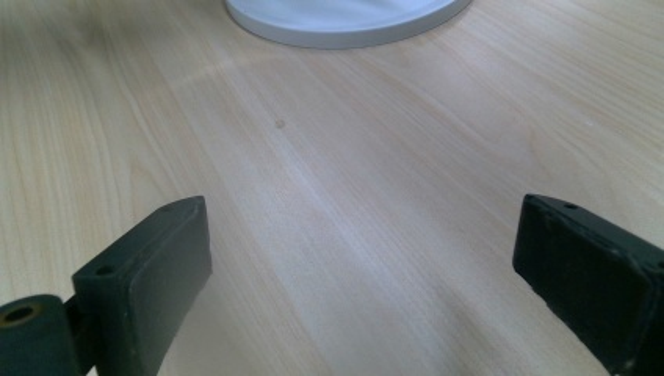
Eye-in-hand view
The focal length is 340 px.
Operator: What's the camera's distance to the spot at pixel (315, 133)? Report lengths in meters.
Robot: 0.186m.
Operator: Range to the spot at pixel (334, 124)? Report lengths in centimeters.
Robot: 18.9cm.
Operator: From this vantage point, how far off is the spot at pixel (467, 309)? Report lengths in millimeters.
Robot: 129mm.
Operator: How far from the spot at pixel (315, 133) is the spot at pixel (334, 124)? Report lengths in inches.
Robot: 0.5in.
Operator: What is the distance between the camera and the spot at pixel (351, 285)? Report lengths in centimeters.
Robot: 13.8cm.
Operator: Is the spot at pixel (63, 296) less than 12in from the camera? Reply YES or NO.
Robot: YES.
